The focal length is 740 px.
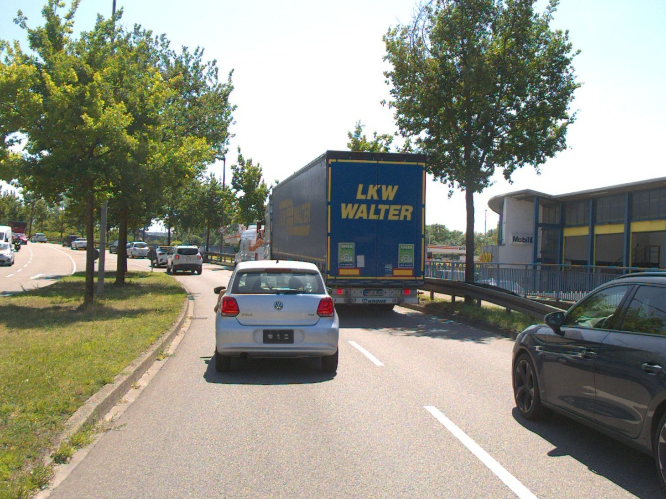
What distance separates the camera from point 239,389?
8.50 m

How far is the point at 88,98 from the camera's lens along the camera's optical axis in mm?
16963

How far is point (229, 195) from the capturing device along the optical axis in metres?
55.3

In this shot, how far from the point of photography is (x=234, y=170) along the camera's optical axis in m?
55.5

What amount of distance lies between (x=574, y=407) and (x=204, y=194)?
202ft

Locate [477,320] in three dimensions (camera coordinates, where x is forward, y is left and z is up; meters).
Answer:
(16.64, -3.27, -1.53)

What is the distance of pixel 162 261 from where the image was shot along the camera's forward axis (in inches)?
2031

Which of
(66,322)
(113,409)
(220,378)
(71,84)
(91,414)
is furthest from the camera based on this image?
(71,84)

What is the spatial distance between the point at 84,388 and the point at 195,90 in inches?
912

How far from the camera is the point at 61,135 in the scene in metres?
17.6

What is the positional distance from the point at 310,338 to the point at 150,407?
2543 millimetres

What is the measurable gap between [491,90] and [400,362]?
36.3 feet

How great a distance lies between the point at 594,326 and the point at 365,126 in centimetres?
2715

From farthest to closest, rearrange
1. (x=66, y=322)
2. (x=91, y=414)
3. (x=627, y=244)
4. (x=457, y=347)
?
(x=627, y=244) → (x=66, y=322) → (x=457, y=347) → (x=91, y=414)

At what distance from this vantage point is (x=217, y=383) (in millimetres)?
8937

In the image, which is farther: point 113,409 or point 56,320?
point 56,320

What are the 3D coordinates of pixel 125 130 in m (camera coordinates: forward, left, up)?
(17.03, 4.80, 2.63)

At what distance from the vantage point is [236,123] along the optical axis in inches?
1201

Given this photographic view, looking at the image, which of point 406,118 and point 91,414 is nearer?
point 91,414

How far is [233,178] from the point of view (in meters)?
54.4

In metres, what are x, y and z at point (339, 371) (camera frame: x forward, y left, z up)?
(9.88, -0.09, -1.57)

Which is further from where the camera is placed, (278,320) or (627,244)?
(627,244)

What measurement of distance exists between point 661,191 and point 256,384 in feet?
103
